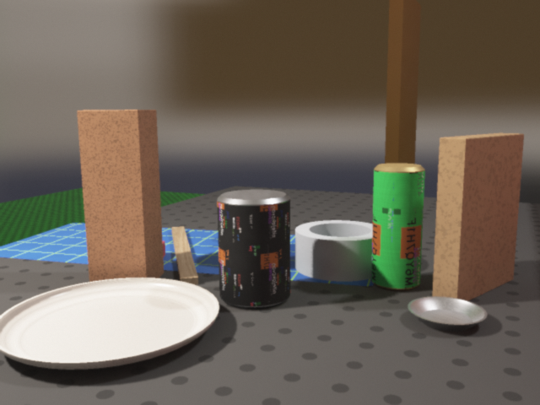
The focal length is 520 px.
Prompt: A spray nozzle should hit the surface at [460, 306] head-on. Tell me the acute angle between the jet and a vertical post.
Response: 43 deg

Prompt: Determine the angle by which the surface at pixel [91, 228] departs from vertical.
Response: 0 deg

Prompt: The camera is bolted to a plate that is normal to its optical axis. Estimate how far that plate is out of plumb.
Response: 10 deg

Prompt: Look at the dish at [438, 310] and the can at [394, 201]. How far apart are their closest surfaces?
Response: 0.045 m

